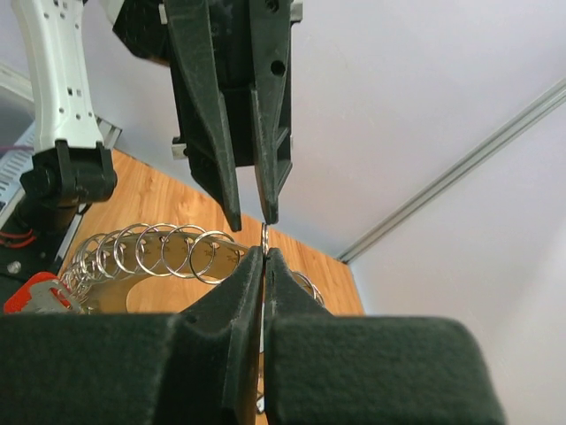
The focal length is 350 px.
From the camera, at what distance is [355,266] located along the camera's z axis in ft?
3.449

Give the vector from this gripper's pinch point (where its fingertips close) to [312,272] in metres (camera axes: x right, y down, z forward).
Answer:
(0.089, 0.138, 0.730)

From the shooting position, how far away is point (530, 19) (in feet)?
2.231

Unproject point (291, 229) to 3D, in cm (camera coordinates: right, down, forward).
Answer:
(3.1, 5.6, 98.2)

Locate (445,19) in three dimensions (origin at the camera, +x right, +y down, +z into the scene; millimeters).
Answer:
(320, -369, 661)

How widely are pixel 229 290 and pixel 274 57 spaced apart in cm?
13.2

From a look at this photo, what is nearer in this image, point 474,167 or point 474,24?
point 474,24

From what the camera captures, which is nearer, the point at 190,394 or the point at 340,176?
the point at 190,394

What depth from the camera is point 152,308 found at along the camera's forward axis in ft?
1.687

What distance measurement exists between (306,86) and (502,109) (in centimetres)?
48.2

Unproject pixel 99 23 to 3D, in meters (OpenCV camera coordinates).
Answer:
(-0.318, -0.328, 0.598)

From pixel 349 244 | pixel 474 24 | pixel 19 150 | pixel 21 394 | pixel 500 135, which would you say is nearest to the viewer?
pixel 21 394

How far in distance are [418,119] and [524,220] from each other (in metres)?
0.317

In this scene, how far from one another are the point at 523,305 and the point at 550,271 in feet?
0.271

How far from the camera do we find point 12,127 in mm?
556

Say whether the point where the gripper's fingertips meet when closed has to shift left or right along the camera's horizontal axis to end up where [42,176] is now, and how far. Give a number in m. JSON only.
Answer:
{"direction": "left", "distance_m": 0.265}

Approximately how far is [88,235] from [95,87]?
1.056 feet

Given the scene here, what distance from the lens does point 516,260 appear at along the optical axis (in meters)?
0.708

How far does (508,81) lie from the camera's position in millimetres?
762

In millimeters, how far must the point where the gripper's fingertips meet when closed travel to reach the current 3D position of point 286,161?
92

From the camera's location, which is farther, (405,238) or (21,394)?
(405,238)

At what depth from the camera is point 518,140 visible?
813mm

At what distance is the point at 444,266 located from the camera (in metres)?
0.826

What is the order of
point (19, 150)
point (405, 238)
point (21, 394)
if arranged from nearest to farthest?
1. point (21, 394)
2. point (19, 150)
3. point (405, 238)

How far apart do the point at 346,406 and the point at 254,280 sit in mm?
77

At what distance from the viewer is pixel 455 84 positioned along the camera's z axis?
752 millimetres

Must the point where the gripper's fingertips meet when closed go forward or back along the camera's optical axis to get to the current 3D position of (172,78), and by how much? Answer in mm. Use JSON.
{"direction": "forward", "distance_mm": 51}
